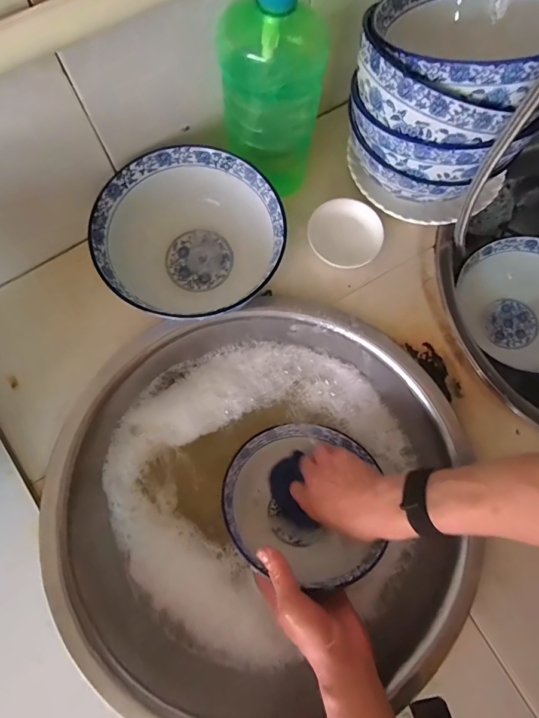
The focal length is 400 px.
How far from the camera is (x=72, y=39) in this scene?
1.010 ft

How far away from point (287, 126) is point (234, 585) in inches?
21.27

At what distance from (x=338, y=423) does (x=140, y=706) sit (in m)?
0.359

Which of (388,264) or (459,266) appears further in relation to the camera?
(459,266)

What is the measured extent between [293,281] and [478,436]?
0.955 feet

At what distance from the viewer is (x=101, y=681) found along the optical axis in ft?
1.235

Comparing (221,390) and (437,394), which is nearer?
(437,394)

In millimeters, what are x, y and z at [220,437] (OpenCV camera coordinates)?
(-64, 104, 528)

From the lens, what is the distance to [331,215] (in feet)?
1.616

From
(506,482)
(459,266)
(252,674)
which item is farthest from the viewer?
(459,266)

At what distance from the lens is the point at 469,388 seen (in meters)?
0.482

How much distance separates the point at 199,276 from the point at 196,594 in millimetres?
380

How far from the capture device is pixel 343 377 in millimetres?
538

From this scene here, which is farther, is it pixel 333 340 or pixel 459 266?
pixel 459 266

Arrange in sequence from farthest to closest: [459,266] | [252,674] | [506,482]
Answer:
[459,266]
[252,674]
[506,482]

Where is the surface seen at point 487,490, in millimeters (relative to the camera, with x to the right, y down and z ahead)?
(172, 103, 315)

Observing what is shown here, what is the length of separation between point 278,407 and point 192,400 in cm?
11.5

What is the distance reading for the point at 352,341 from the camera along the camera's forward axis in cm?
49.2

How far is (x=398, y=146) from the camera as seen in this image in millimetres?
396

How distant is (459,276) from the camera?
571 mm

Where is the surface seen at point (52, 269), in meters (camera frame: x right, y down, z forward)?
(-0.280, -0.115, 0.516)

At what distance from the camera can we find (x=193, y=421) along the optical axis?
0.520 meters

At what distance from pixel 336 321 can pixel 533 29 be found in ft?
1.082
